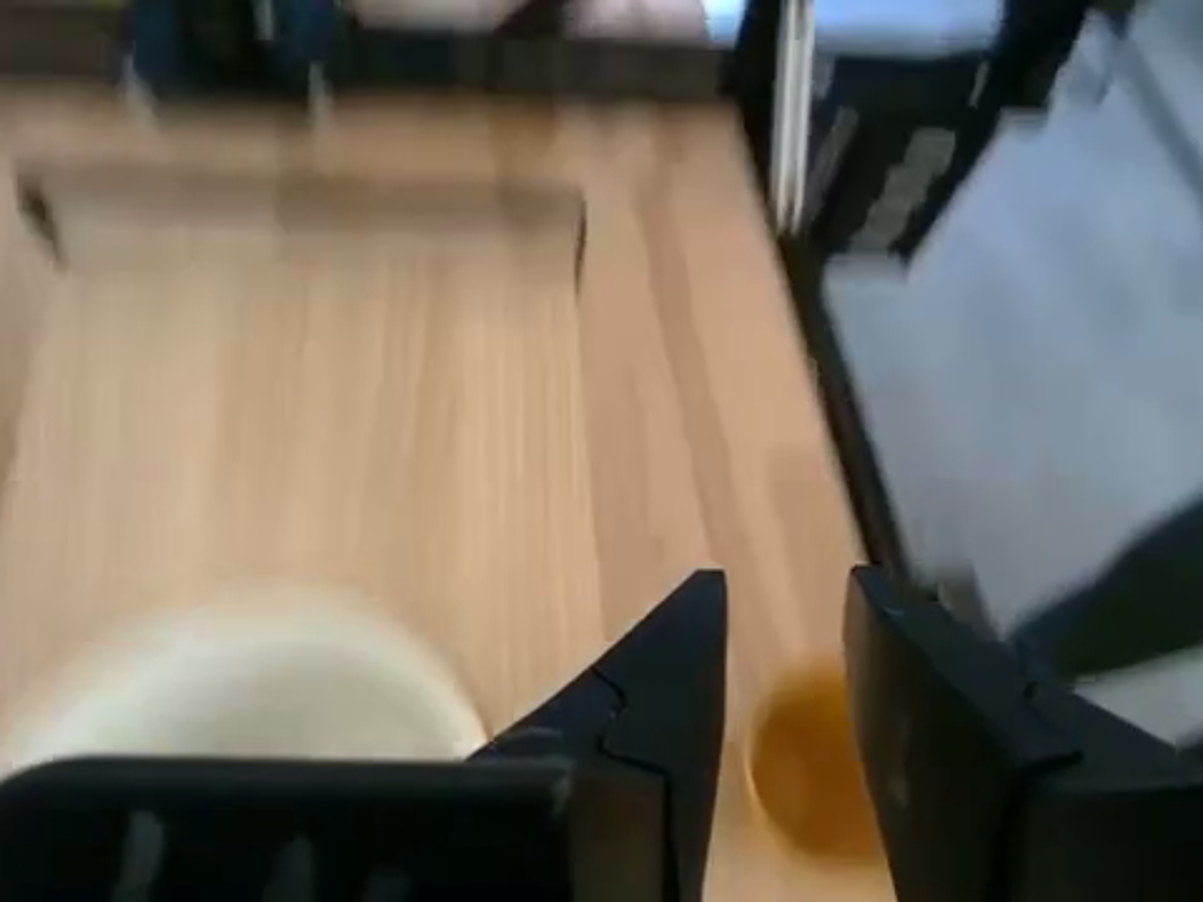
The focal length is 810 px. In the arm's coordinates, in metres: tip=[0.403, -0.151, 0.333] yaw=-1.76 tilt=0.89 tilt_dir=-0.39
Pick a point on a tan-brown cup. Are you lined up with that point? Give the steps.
Tan-brown cup: pixel (825, 762)
Going straight down, the gripper lands at: (603, 788)
Offset right in the image ≈ 0.107 m
Offset up in the image ≈ 0.024 m
Image right, in the arm's axes = (cos(yaw), sin(yaw)) = (cos(-1.76), sin(-1.76)) = (-0.188, -0.982)
Image up, in the arm's axes = (-sin(yaw), cos(yaw)) = (0.982, -0.188)
Move = offset right × image right + offset up × image up = 0.107 × (-0.188, -0.982) + 0.024 × (0.982, -0.188) = (0.003, -0.110) m
New position = tip + move = (0.403, -0.151) + (0.003, -0.110) = (0.406, -0.261) m
Length of the move = √(0.003² + (-0.110)²) = 0.110 m
Lined up (within 0.02 m)? 0.110 ≥ 0.02, so no
